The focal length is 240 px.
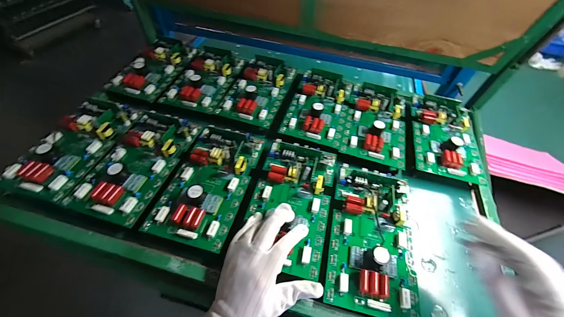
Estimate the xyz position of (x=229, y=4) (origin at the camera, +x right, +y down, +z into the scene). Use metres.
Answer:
(-0.151, -0.444, 0.698)

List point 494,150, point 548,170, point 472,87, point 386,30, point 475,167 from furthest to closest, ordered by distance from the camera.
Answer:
1. point 494,150
2. point 548,170
3. point 472,87
4. point 386,30
5. point 475,167

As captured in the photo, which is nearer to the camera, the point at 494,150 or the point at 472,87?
the point at 472,87

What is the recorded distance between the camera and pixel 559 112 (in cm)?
127.2

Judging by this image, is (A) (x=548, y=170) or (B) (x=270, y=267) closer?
(B) (x=270, y=267)

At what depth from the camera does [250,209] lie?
1.267 ft

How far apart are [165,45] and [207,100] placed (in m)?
0.269

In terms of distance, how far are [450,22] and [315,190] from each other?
41.2 cm

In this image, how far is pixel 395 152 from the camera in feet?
1.518

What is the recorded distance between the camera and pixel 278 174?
1.344 feet

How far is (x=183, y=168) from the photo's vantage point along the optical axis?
42.2cm

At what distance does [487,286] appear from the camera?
0.826 feet

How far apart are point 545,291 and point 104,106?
0.695 m

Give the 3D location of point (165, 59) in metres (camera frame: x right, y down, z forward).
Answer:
(-0.288, -0.244, 0.598)

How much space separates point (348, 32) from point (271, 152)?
32.1 centimetres

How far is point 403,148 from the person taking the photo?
0.479 metres

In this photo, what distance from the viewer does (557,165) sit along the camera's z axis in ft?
3.008

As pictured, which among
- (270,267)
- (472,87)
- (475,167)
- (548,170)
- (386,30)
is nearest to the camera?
(270,267)

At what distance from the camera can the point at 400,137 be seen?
1.630 ft

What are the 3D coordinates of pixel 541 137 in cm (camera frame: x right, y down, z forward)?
(137.5, -11.4, 128.7)

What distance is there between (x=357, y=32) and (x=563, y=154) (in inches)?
57.10

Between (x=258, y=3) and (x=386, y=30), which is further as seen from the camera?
(x=258, y=3)

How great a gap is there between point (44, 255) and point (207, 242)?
1119 millimetres
